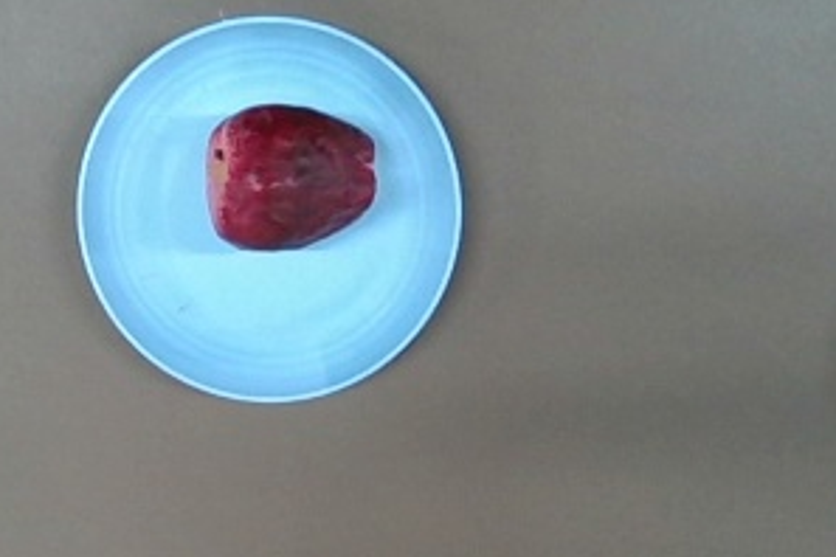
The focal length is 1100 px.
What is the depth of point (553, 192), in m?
0.584
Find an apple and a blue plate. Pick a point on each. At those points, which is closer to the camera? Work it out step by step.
Apple: at (285, 175), depth: about 50.8 cm
Blue plate: at (173, 296), depth: about 59.3 cm
Comparison: 50.8 < 59.3
Closer to the camera: apple
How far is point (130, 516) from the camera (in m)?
0.629
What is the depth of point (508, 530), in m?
0.627
